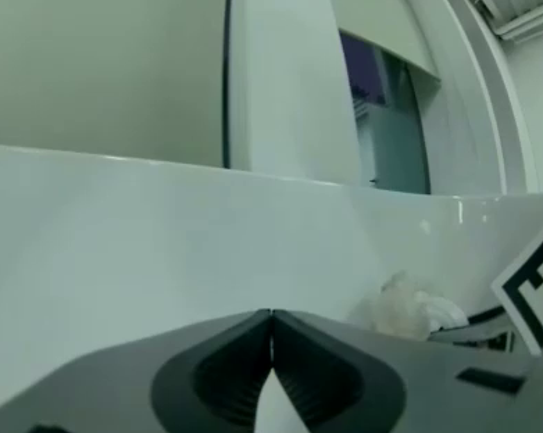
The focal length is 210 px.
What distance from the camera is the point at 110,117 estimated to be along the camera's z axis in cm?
35.3

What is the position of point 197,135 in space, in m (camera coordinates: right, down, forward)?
(-0.157, -0.172, 0.415)

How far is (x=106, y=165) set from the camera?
0.173m

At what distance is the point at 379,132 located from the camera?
887 mm

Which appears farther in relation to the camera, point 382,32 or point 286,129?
point 382,32

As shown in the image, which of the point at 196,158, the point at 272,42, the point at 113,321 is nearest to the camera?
the point at 113,321

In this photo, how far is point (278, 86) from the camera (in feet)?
0.957

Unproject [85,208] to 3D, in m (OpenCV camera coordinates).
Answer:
(-0.181, -0.006, 0.165)

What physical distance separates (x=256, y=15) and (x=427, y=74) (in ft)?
2.984

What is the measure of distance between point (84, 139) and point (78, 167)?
0.943ft

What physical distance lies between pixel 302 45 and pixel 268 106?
0.154m

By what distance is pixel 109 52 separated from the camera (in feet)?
1.115

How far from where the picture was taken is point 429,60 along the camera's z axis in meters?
0.714

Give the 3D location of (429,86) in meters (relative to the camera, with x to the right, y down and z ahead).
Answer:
(0.771, -0.627, 0.771)

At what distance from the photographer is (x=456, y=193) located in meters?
0.761

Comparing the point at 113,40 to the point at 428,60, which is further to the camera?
the point at 428,60

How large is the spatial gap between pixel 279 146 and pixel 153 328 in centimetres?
27.2

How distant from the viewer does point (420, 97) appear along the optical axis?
833 millimetres

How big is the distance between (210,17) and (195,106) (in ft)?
0.957

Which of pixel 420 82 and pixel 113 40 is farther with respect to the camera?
pixel 420 82

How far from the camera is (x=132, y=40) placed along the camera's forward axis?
1.177 feet

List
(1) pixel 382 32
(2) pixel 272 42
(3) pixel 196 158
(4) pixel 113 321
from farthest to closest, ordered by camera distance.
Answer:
(1) pixel 382 32
(3) pixel 196 158
(2) pixel 272 42
(4) pixel 113 321

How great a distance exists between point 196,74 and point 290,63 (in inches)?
9.70
